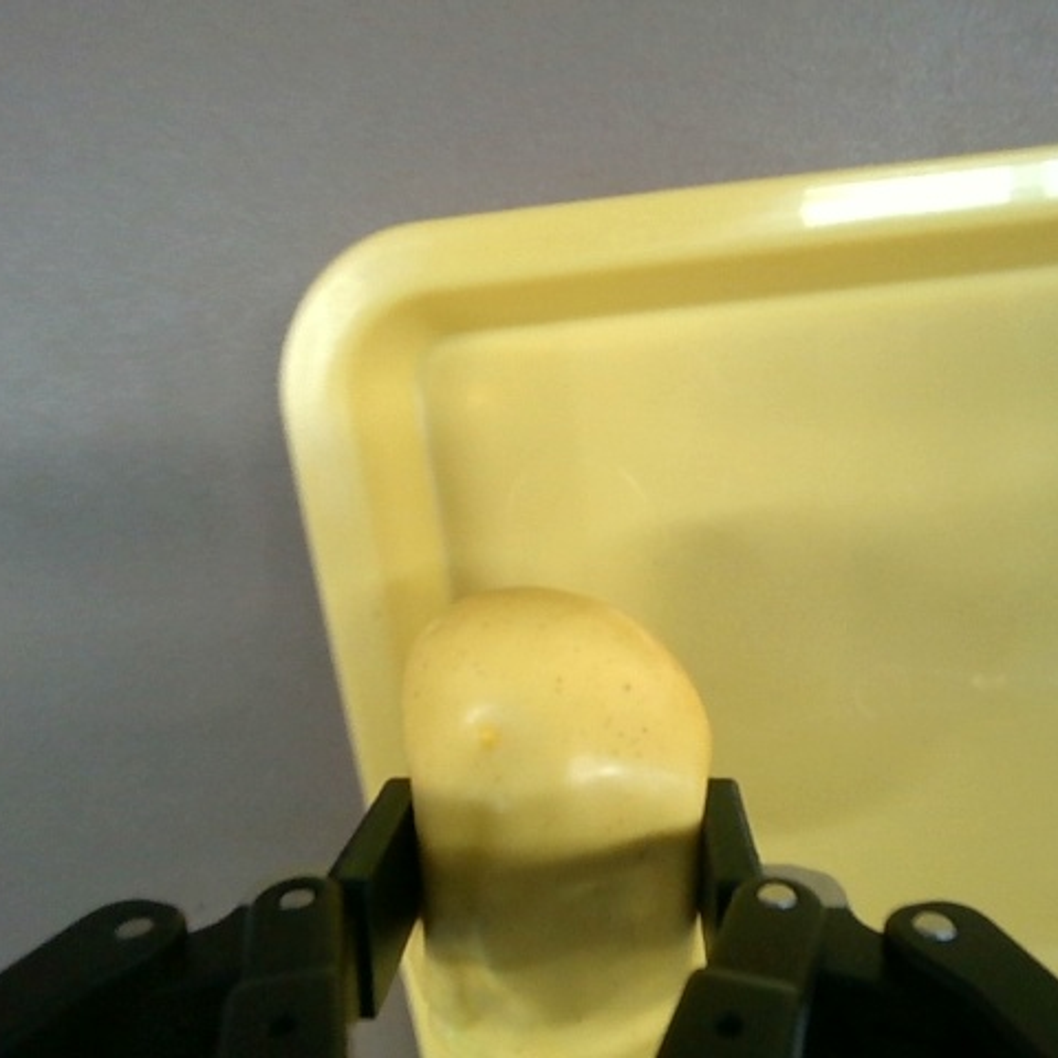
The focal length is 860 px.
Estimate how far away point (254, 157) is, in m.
0.198
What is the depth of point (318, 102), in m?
0.195
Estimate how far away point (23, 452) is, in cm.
21.6
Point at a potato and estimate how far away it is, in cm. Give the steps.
Position in the image: (554, 772)
Edge pixels: (417, 823), (699, 823)
Apparent size = 699 - 417 = 282 px
Real size ≈ 4.5 cm
Distance from the camera = focal length * real size / apparent size = 860 * 4.5 / 282 = 13.7 cm
